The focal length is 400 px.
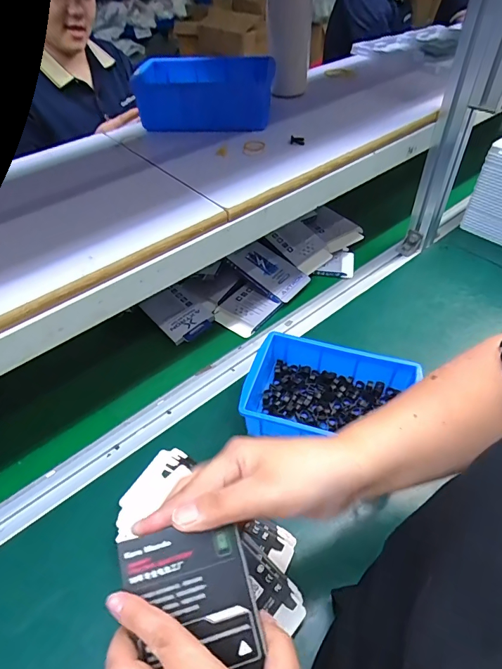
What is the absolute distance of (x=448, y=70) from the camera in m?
0.674

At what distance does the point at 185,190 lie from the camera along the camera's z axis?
0.475 metres

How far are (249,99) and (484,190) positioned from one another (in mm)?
452

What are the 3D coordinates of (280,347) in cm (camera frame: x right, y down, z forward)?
(4.0, 1.8, 54.3)

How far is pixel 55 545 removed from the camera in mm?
418

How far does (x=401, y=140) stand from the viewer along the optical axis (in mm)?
565

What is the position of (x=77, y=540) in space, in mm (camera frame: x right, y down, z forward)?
(-182, 217, 421)

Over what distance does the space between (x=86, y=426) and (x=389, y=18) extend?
156.0 centimetres

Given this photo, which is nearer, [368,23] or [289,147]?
[289,147]

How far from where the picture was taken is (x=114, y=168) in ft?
1.740

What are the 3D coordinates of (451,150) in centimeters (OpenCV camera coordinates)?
(35.2, -32.4, 70.2)

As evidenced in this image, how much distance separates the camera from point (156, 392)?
568 mm

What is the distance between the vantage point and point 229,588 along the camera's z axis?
248 millimetres

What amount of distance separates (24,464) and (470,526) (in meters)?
0.484

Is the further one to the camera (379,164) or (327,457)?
(379,164)

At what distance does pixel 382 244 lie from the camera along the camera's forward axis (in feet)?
2.535

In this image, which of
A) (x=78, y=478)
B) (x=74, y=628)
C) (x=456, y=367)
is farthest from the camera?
(x=78, y=478)

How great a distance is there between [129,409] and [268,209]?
1.053ft

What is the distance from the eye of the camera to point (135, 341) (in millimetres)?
618

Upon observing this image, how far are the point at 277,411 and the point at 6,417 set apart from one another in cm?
37.7

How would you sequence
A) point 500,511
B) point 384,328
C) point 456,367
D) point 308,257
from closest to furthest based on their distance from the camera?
point 500,511 < point 456,367 < point 384,328 < point 308,257

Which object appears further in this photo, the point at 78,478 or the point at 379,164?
the point at 379,164

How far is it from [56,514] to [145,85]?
553 mm
